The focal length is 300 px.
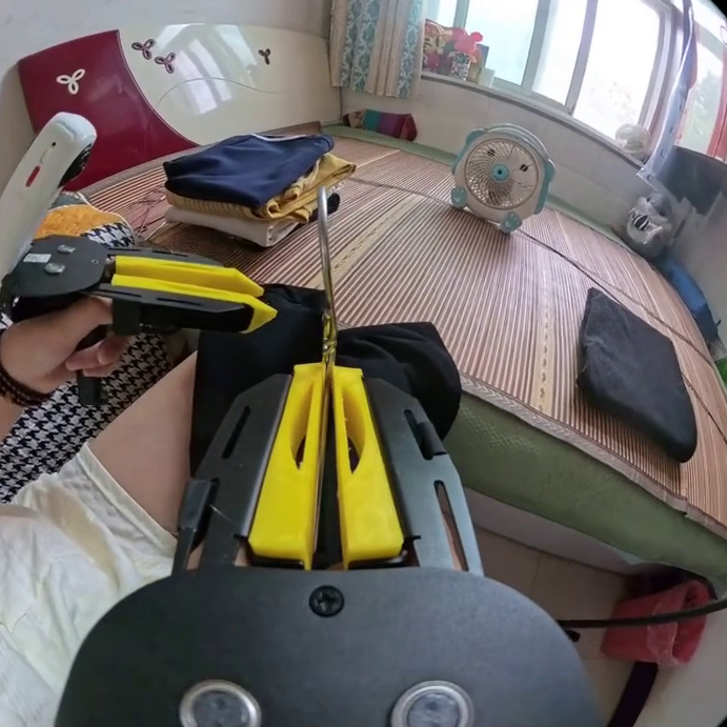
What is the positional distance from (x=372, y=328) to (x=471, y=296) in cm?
27.6

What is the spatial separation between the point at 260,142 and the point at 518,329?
770mm

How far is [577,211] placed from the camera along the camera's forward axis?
1.457 metres

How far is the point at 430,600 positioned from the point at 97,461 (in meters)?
0.377

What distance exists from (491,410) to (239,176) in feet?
2.183

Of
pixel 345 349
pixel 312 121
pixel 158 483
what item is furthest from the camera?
pixel 312 121

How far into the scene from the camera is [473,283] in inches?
25.88

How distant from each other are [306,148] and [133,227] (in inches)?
21.31

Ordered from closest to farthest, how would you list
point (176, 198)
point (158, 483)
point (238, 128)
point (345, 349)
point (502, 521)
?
point (158, 483) → point (345, 349) → point (176, 198) → point (502, 521) → point (238, 128)

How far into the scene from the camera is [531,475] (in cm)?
44.1

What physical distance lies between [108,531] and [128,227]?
63.4 cm

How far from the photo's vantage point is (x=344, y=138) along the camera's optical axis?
5.055 feet

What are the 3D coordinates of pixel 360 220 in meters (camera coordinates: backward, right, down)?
(-0.761, -0.004, -0.395)

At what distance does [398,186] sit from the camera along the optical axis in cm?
100.7

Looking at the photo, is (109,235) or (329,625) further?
(109,235)

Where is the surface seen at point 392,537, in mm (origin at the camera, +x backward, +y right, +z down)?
(-61, 7, 40)

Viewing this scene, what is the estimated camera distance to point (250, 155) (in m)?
0.566

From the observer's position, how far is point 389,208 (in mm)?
845

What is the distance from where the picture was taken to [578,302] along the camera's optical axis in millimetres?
691

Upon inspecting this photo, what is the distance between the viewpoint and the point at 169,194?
0.530 metres

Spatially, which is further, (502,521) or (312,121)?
(312,121)

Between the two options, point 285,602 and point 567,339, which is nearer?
point 285,602

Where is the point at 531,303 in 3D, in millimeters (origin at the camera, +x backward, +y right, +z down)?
(-650, 411, -148)
